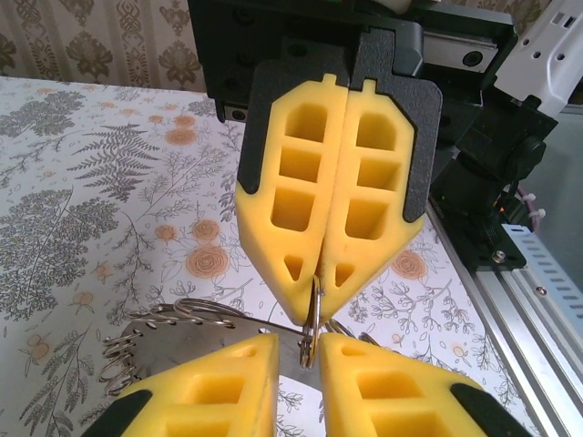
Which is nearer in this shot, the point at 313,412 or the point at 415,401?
the point at 415,401

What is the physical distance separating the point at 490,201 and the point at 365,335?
0.229 meters

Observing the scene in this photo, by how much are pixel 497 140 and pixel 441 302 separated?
0.167 metres

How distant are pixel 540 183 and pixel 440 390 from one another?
564 mm

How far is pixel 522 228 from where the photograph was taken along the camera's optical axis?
1.439 ft

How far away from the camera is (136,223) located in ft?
1.172

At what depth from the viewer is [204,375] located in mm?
71

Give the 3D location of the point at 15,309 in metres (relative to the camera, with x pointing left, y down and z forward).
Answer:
(0.221, 0.071, 0.278)

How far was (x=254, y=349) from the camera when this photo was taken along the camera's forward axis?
8.1 cm

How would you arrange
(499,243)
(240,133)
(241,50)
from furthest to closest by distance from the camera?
(240,133) > (499,243) > (241,50)

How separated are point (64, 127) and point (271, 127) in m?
0.476

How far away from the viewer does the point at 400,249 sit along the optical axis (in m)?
0.094

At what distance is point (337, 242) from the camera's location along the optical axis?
0.092 m

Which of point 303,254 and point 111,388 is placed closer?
point 303,254

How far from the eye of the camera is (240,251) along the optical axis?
0.350 m

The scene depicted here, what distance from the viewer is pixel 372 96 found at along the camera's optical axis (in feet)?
0.319

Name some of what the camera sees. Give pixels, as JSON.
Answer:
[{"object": "keyring", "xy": [311, 314]}]

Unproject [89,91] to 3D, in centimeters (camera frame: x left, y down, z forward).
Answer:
(30.8, -19.2, 52.9)
